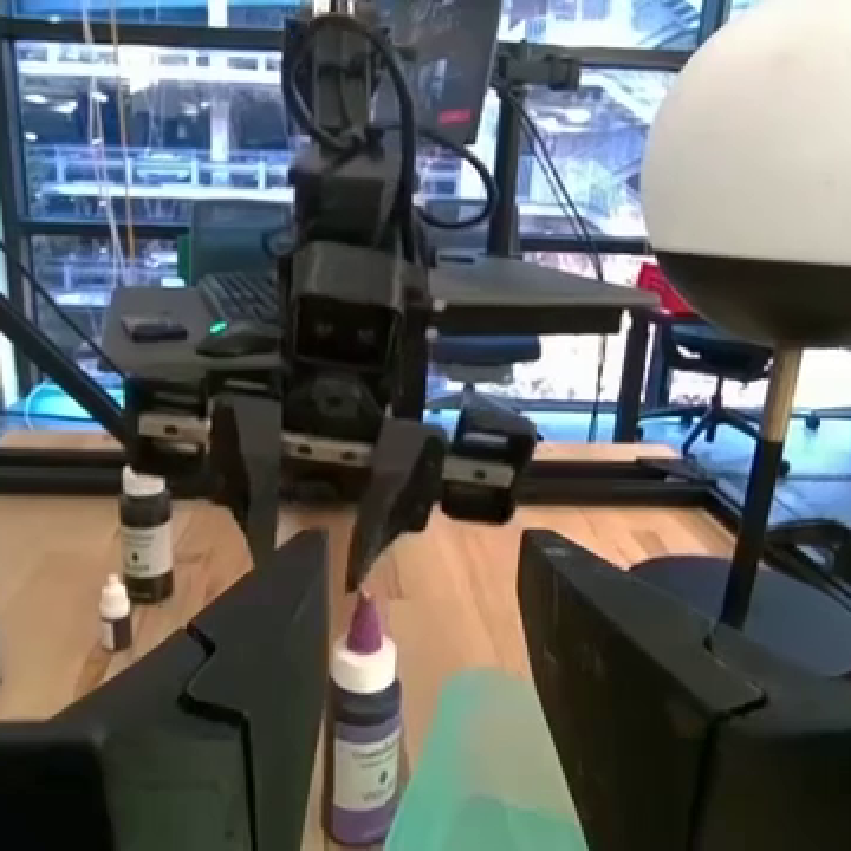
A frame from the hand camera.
How far are the gripper fingertips from the purple-tipped bottle at pixel (x=362, y=722) in cm? Roughly is fine.
23 centimeters
